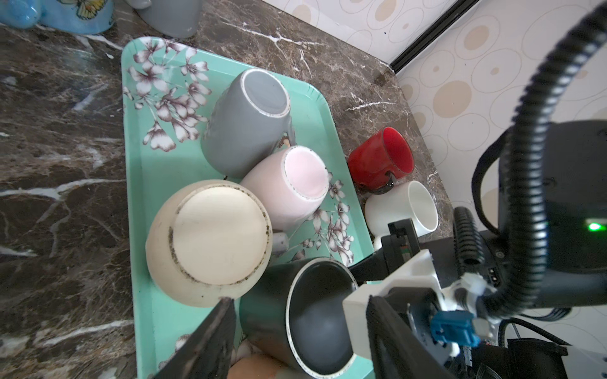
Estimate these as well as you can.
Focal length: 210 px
If fog creeps into the image from the bottom edge, which of the black mug at pixel [314, 314] or the cream mug at pixel [210, 239] is swallowed first? Answer: the black mug
Supposing the image were spun a quarter turn twice, would the black mug at pixel [314, 314] lie to the right or left of the cream mug at pixel [210, 239]? Answer: left
